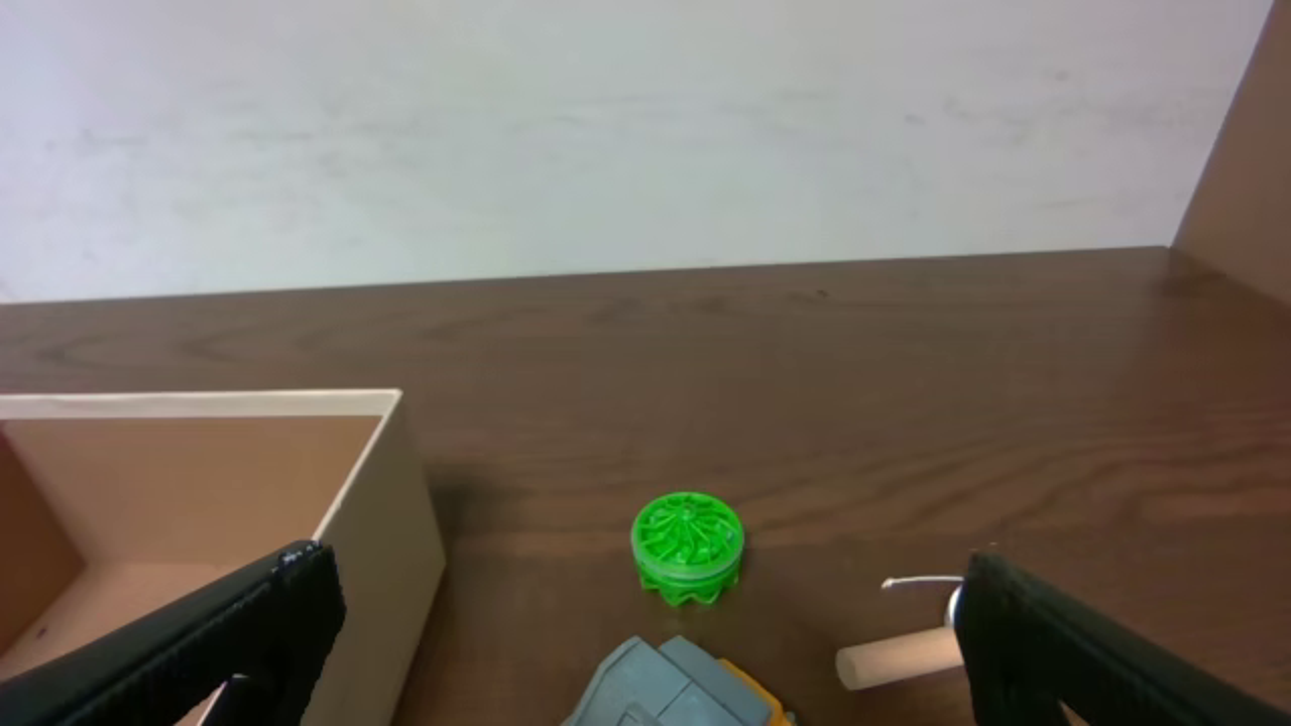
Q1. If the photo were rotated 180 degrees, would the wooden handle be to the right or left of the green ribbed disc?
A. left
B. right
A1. A

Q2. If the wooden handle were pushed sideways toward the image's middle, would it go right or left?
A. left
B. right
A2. A

